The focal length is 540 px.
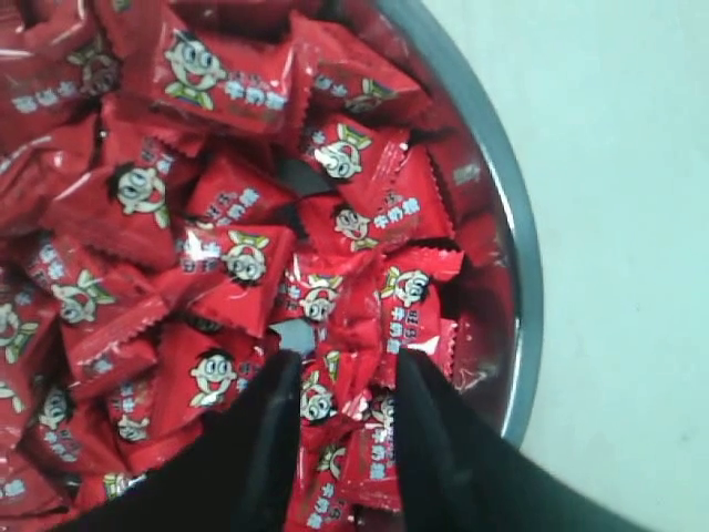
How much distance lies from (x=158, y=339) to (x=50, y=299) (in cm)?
2.8

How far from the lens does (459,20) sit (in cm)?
16.9

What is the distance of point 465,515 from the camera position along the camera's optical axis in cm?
6.3

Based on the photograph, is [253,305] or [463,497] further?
[253,305]

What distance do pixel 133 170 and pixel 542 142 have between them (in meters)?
0.127

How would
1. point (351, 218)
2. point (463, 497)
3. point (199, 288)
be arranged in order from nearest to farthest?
1. point (463, 497)
2. point (199, 288)
3. point (351, 218)

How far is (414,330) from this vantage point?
16.0 cm

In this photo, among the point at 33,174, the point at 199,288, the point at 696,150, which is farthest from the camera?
the point at 696,150

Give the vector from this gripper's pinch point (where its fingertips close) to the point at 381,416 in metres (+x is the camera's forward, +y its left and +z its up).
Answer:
(0.052, -0.010, -0.023)

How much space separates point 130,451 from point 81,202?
8.3cm

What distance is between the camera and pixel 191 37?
0.117 m

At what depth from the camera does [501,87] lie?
17.6 centimetres

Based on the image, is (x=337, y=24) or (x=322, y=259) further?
(x=322, y=259)

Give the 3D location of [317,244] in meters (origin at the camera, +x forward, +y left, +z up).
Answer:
(0.168, 0.011, -0.001)

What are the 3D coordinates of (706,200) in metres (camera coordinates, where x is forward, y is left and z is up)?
(0.196, -0.125, 0.015)

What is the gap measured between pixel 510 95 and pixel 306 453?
0.130 m

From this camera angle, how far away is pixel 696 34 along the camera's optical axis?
183 mm

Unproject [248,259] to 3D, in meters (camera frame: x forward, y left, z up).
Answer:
(0.141, 0.027, -0.005)

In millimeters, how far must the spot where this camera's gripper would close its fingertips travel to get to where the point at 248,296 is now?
38

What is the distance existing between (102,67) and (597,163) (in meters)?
0.153

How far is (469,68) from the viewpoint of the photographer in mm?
135

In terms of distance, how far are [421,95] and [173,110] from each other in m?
0.061

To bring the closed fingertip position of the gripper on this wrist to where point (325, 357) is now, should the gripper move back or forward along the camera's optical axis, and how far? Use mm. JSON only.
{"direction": "forward", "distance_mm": 33}

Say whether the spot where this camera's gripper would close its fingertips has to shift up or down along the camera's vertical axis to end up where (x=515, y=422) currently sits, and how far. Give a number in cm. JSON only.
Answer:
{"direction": "down", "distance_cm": 1.9}

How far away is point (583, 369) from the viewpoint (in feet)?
0.659

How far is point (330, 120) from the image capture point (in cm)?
14.9

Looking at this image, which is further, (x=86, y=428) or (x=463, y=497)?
(x=86, y=428)
